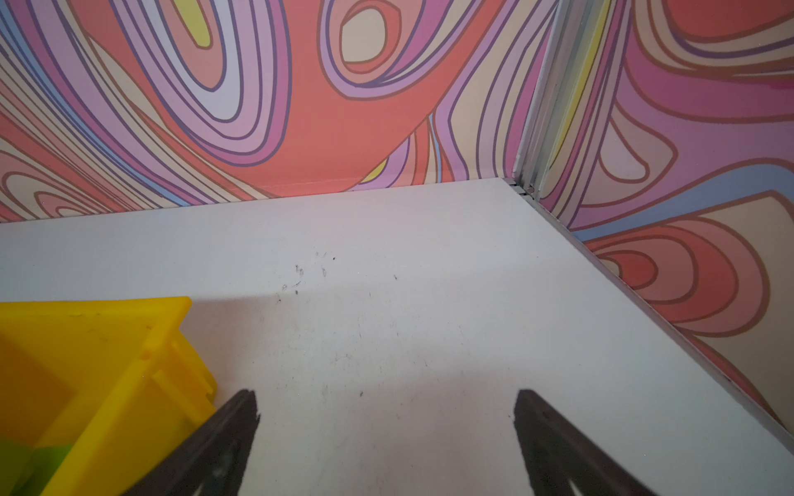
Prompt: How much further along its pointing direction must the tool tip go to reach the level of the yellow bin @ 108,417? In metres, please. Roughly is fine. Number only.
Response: 0.01

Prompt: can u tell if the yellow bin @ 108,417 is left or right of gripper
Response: left

